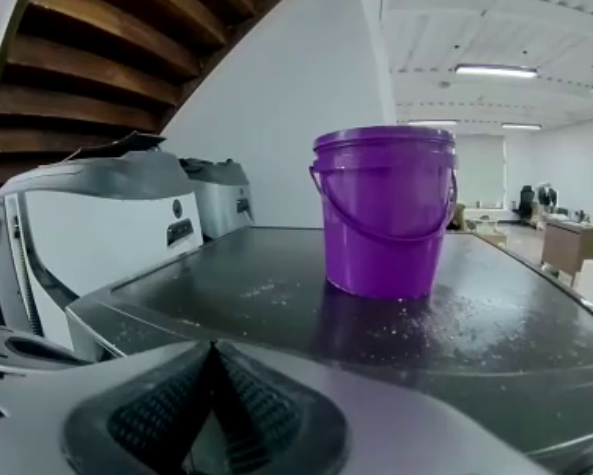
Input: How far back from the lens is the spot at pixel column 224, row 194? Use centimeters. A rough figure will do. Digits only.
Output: 109
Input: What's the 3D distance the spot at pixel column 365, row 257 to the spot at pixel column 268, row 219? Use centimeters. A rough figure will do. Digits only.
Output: 136
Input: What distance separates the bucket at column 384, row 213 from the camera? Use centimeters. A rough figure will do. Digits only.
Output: 24
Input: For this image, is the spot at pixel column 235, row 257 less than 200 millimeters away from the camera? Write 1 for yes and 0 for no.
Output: 0
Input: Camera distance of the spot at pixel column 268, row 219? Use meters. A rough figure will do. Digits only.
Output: 1.58
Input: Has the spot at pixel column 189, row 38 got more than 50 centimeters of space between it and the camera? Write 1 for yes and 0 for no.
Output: 1
